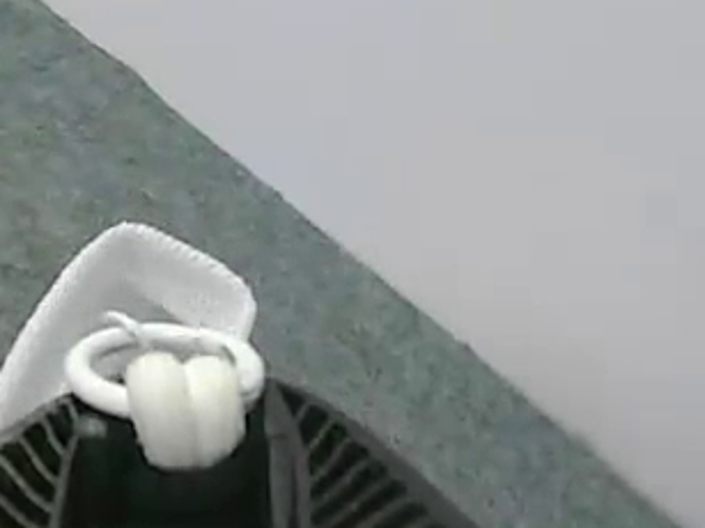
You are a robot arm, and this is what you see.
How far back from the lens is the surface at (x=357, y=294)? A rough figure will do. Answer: 511 millimeters
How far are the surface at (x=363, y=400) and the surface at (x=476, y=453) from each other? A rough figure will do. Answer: 56 millimeters
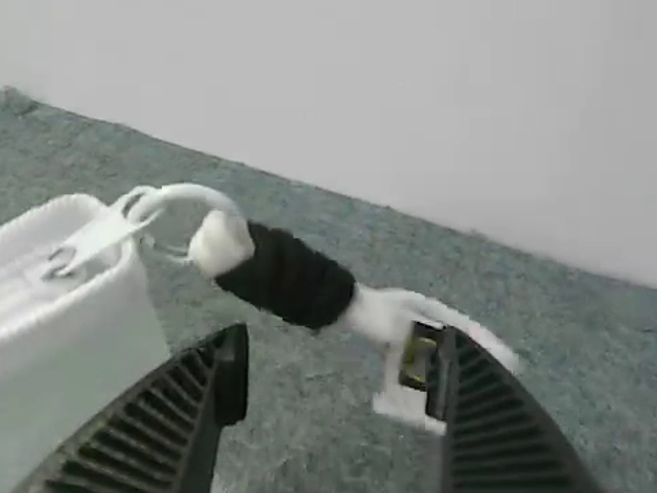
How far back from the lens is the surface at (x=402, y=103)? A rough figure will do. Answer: 417 millimeters
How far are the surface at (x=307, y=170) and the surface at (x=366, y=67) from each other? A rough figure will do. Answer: 101 millimeters
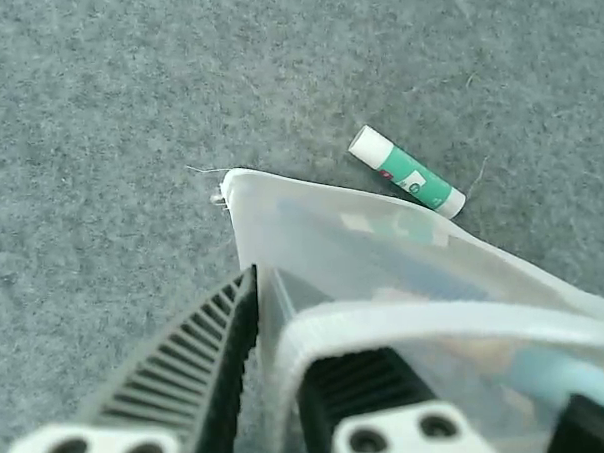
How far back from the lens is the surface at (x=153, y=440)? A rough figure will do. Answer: 70 millimeters
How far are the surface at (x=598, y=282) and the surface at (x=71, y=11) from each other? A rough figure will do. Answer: 358 millimeters
